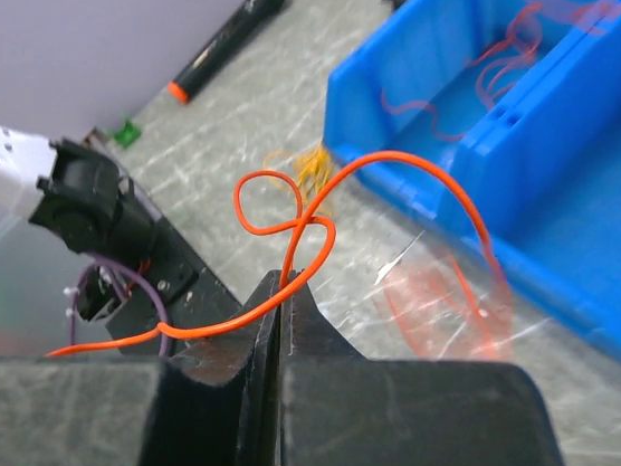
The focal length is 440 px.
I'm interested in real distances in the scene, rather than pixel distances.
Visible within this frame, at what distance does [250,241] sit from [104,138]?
38.1 centimetres

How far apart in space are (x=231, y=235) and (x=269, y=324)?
1.276ft

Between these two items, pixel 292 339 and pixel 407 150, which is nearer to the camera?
pixel 292 339

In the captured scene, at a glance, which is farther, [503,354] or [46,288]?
[46,288]

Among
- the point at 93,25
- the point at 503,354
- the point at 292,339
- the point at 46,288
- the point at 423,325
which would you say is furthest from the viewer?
the point at 93,25

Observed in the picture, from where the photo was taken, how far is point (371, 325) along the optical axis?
0.371 m

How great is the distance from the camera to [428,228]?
39.3 cm

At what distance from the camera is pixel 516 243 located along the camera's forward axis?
0.354 meters

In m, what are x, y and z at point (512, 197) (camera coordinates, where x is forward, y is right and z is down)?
(0.333, 0.152, -0.027)

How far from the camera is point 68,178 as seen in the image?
40.4 centimetres

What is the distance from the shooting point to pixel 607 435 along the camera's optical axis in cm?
27.7

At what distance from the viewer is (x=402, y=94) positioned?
1.403 feet

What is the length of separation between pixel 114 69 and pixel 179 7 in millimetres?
142

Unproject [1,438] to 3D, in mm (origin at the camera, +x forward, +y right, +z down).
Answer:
(30, -21, 14)

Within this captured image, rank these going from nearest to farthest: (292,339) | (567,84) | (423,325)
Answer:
(292,339), (567,84), (423,325)

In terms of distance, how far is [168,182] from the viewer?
0.570 meters

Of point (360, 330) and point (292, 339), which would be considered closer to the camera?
point (292, 339)

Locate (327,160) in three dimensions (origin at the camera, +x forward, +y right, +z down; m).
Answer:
(0.470, 0.018, -0.078)

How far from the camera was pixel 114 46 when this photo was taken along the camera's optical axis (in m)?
0.653

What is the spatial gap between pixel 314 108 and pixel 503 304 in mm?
315

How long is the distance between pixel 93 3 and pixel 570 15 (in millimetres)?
596

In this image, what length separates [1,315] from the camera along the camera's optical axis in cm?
56.2

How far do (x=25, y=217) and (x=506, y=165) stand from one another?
412 mm
